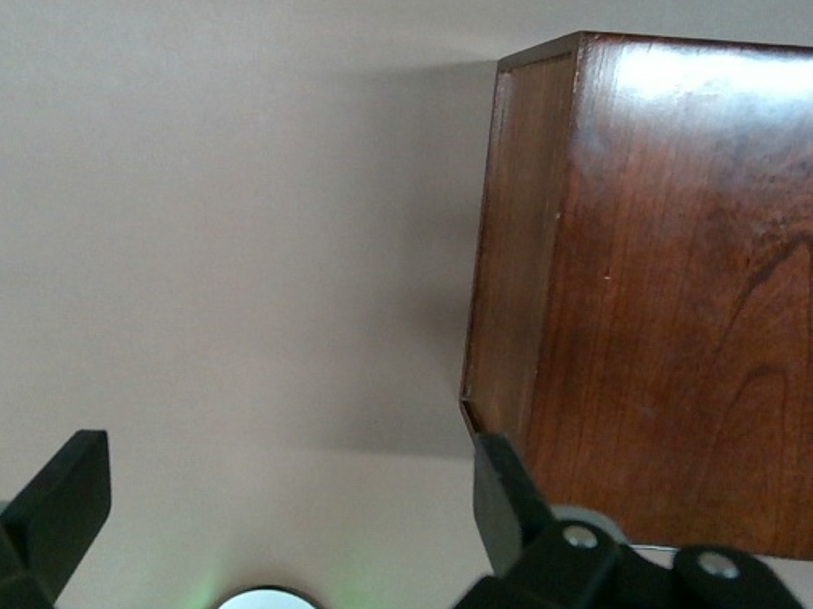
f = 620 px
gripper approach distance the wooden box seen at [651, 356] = 237 millimeters
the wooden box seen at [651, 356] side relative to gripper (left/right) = Right
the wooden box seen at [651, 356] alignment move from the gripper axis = 220 millimeters to the right / 41 millimeters down
